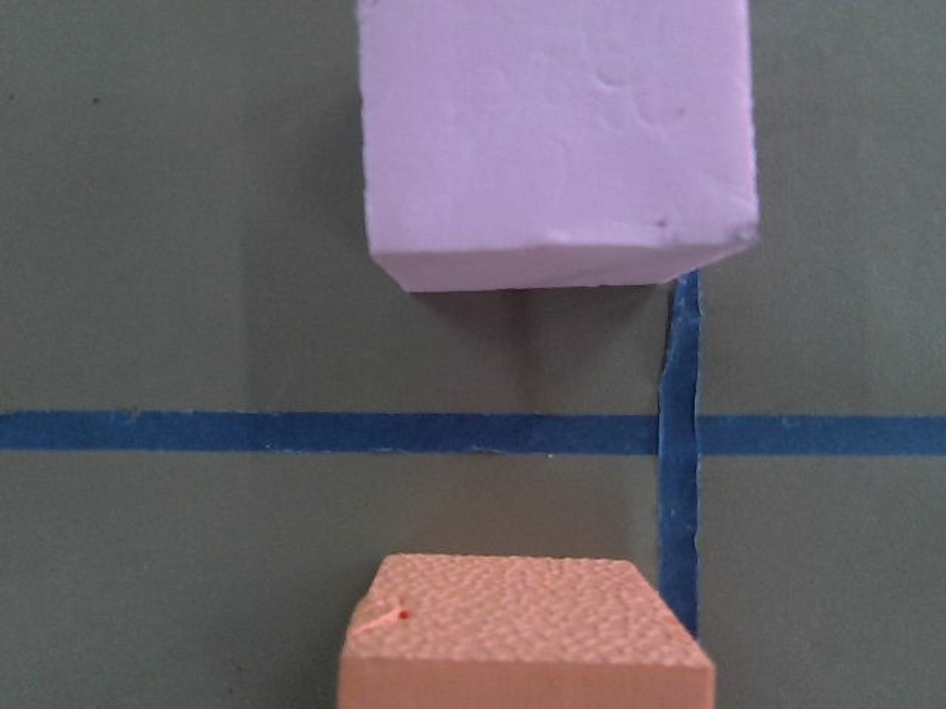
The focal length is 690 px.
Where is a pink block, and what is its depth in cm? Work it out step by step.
Position in the image: (556, 141)
Endpoints: (366, 146), (753, 133)
Size in pixels = sqrt((753 - 366)^2 + (146 - 133)^2) = 387 px
Physical size: about 6.2 cm
Distance = focal length * physical size / size in pixels = 690 * 6.2 / 387 = 11.1 cm
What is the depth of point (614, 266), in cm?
13.2
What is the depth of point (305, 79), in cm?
16.9
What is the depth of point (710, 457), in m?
0.167
